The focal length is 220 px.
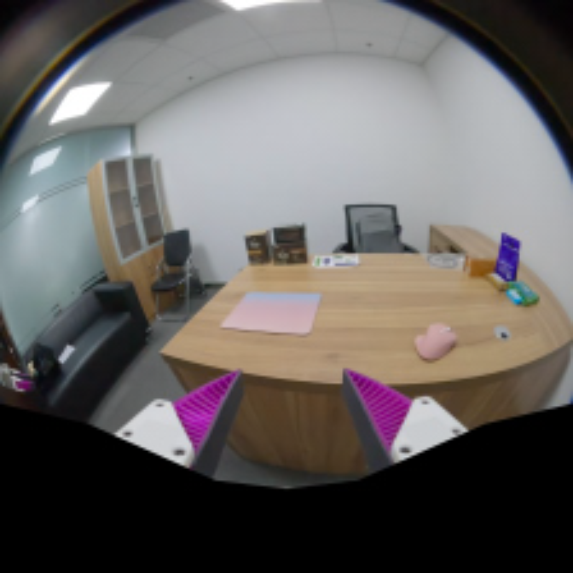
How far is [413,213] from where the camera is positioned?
176.0 cm

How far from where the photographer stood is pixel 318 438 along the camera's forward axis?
535 millimetres

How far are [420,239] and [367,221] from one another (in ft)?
2.53

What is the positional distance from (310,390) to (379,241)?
4.298ft

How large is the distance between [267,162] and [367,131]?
3.254ft

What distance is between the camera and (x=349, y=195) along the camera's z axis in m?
1.87

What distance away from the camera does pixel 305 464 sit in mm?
689

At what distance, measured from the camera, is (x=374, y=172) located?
1705mm

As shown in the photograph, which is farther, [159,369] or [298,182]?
[298,182]

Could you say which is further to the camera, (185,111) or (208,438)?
(185,111)

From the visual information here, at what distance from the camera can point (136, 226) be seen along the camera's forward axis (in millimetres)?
1895

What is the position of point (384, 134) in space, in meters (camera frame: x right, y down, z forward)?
(0.876, -1.355, 1.504)

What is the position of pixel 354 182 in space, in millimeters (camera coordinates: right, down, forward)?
(606, -927, 1801)

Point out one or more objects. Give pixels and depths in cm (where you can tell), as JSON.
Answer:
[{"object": "wooden desk", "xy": [359, 328], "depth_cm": 53.0}, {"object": "small pink mouse", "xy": [436, 341], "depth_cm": 38.8}, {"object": "cabinet", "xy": [129, 218], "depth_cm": 178.3}, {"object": "black office chair", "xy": [377, 231], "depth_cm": 147.8}, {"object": "purple stand", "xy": [507, 257]}, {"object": "flat pink mouse mat", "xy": [274, 313], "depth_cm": 65.0}]

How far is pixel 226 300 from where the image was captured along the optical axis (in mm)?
770

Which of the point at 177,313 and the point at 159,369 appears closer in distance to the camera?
the point at 159,369

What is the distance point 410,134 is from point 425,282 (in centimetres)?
166.7

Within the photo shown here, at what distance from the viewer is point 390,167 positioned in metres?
1.64
